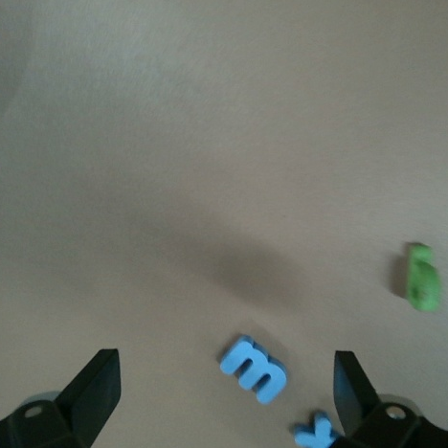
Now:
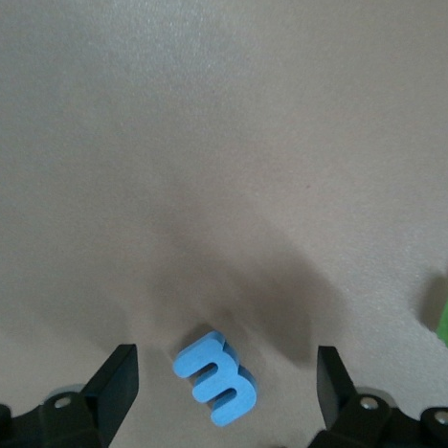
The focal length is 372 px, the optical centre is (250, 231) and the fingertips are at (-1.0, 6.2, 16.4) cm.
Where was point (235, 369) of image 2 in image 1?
[266, 360]
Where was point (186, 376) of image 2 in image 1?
[231, 373]
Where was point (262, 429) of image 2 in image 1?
[297, 398]
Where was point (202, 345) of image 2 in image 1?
[237, 347]
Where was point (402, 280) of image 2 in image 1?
[370, 265]
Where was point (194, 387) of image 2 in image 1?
[239, 379]
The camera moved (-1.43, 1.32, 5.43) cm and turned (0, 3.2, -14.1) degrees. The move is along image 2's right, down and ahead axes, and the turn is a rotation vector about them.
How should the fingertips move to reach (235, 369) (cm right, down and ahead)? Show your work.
Same point in image 1: (266, 360)
Lens distortion: small
Corrected for the turn = (266, 360) rotated by (0, -3.2, 14.1) degrees = (213, 358)
Disparity in x = 213 - 235 = -22 px
Pixels from centre = 213 - 250 = -37 px
Depth = (focal length * move right - pixels from centre * move ahead) / disparity = (372 * (-1.43) - (-37) * 5.43) / (-22) = (-531.96 - (-200.91)) / (-22) = -331.05 / (-22) = 15.0 cm
Right of the camera = (x - centre x) * depth / focal length = (235 - 250) * 15.0 / 372 = -0.6 cm
Down from the camera = (y - centre y) * depth / focal length = (369 - 231) * 15.0 / 372 = 5.6 cm
Offset = (right, down, depth) - fingertips = (-0.6, 5.6, 15.0) - (-1.0, 6.2, 16.4) = (0.4, -0.6, -1.4) cm
Between the fingers? yes
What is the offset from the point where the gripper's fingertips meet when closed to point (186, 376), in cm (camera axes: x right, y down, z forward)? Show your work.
Same point in image 1: (231, 373)
Lens distortion: small
Corrected for the turn = (231, 373) rotated by (0, -3.2, 14.1) degrees = (176, 362)
Disparity in y = 362 - 376 = -14 px
Pixels from centre = 362 - 231 = 131 px
Depth = (focal length * move down - pixels from centre * move ahead) / disparity = (372 * 1.32 - 131 * 5.43) / (-14) = (491.04 - 711.33) / (-14) = -220.29 / (-14) = 15.7 cm
Right of the camera = (x - centre x) * depth / focal length = (186 - 250) * 15.7 / 372 = -2.7 cm
Down from the camera = (y - centre y) * depth / focal length = (376 - 231) * 15.7 / 372 = 6.1 cm
Offset = (right, down, depth) - fingertips = (-2.7, 6.1, 15.7) - (-1.0, 6.2, 16.4) = (-1.7, -0.1, -0.7) cm
Between the fingers? yes
